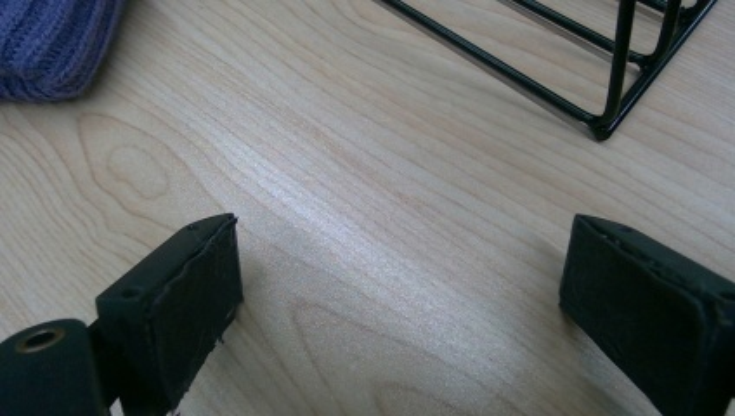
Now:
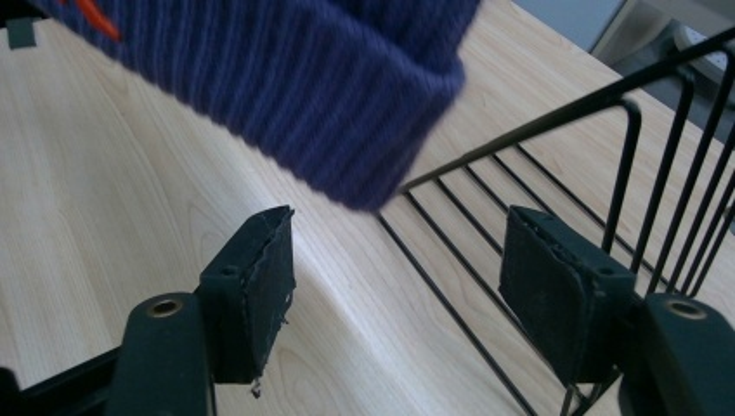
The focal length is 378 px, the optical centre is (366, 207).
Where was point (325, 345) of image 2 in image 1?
[164, 94]
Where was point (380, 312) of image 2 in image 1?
[259, 30]
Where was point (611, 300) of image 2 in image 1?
on the gripper
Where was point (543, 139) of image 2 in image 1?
out of view
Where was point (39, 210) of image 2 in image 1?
out of view
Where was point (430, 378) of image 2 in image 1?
[362, 97]
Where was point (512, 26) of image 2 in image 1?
out of view
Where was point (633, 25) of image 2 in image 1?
out of view
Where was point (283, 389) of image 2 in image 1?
[91, 169]
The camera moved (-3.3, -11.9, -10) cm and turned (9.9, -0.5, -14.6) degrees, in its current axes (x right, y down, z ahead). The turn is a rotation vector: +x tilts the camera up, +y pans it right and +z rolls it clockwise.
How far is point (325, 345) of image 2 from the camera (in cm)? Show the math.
Same point in image 1: (164, 94)
Lens distortion: small
With the camera's turn undone = (164, 94) rotated by (-9.9, 0.5, 14.6) degrees = (202, 118)
Shift in y = 118 − 345 = -227 px
Pixels from centre = 118 − 207 = -89 px
Depth = (focal length × move down − pixels from centre × move ahead) ÷ shift = (378 × (-11.9) − (-89) × (-10)) ÷ (-227) = (-4498.2 − 890) ÷ (-227) = -5388.2 ÷ (-227) = 23.7 cm
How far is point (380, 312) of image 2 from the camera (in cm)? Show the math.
Same point in image 1: (259, 30)
Lens distortion: small
With the camera's turn undone = (259, 30) rotated by (-9.9, 0.5, 14.6) degrees = (306, 85)
Shift in y = 85 − 312 = -227 px
Pixels from centre = 85 − 207 = -122 px
Depth = (focal length × move down − pixels from centre × move ahead) ÷ shift = (378 × (-11.9) − (-122) × (-10)) ÷ (-227) = (-4498.2 − 1220) ÷ (-227) = -5718.2 ÷ (-227) = 25.2 cm
